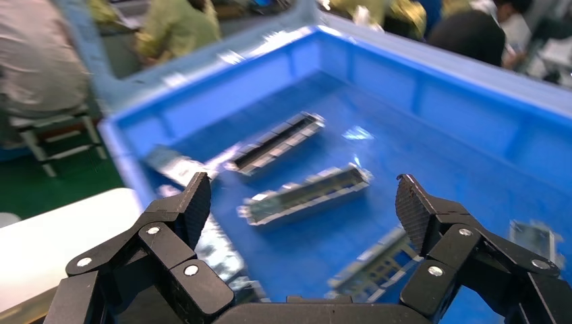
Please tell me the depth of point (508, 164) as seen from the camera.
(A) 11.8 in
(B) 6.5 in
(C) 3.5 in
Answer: A
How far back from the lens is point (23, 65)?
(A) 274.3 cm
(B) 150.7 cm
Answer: B
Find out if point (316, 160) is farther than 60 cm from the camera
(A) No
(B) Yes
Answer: A
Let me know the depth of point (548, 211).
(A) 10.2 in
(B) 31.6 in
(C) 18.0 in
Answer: A
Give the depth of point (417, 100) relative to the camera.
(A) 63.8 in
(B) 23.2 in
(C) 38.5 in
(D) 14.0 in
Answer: D
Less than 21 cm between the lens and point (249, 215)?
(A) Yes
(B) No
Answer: B
